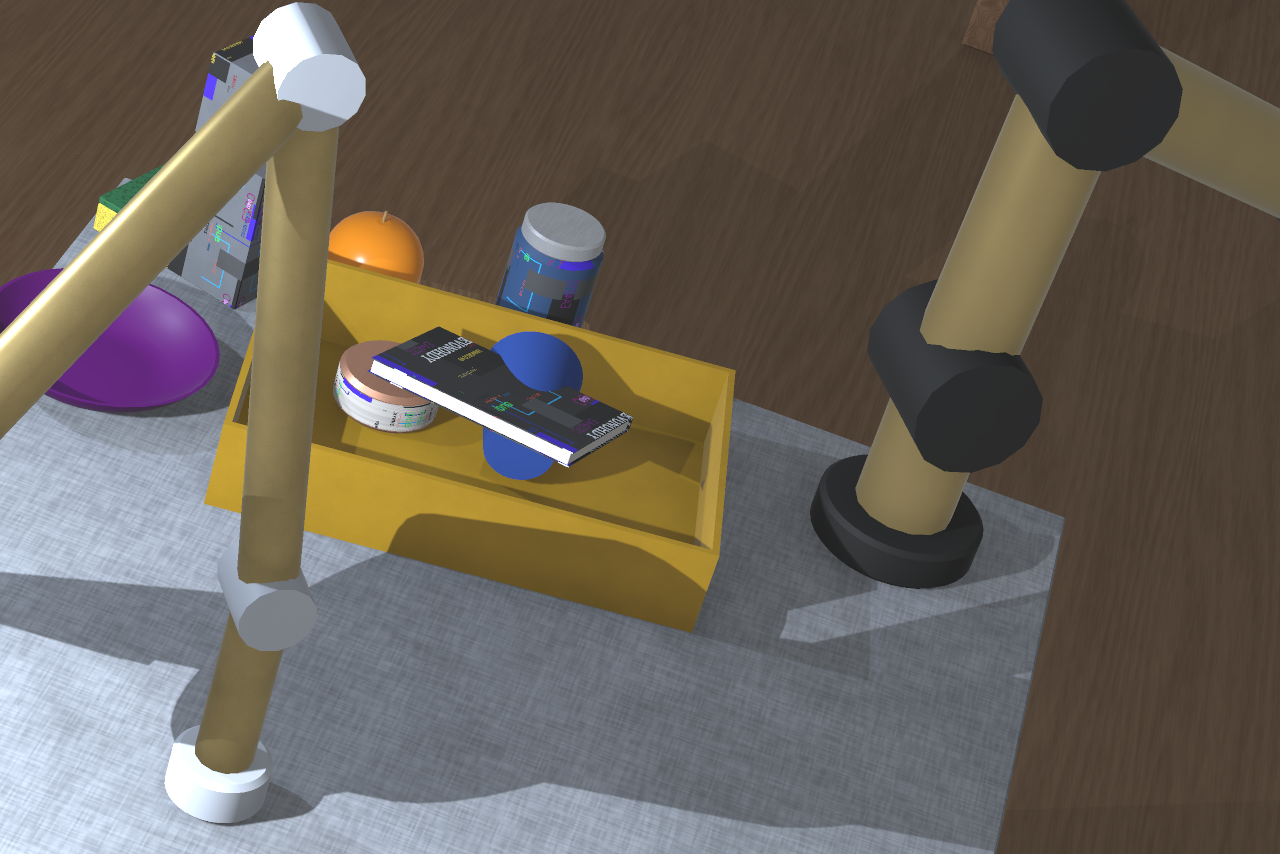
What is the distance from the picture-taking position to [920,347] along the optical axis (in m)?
2.54

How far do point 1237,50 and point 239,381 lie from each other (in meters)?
3.20

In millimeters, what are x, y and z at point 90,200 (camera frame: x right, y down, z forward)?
(-678, -280, 4059)

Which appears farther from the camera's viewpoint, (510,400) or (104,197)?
(104,197)

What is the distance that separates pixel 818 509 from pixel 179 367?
52.0 centimetres

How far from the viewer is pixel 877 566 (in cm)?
260.4

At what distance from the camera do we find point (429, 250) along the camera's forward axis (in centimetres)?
417.9

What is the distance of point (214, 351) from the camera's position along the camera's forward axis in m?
2.56

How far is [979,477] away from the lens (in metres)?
4.10

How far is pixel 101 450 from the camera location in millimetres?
2478

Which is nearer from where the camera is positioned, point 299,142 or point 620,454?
point 299,142

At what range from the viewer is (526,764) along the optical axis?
2316mm

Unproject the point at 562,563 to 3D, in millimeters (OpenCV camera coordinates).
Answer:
(-58, 102, 2466)

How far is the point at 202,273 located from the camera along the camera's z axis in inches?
105.61

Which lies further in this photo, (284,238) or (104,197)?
(104,197)

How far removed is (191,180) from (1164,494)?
2.54 metres

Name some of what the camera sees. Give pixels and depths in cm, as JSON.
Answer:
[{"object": "book", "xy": [500, 396], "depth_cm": 252.8}]

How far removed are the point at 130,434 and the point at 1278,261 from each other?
264.5 cm
